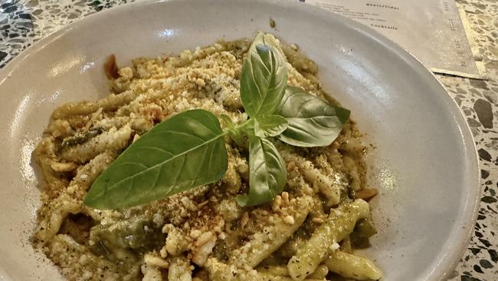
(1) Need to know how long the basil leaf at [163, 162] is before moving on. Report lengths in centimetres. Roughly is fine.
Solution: About 6 centimetres, I think.
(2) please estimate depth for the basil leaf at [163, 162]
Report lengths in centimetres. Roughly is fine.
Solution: It's 29 centimetres away.
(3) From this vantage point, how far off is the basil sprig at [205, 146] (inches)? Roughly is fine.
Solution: Maybe 12 inches.
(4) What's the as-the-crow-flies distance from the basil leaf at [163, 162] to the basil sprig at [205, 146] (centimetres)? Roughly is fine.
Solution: I get 2 centimetres.
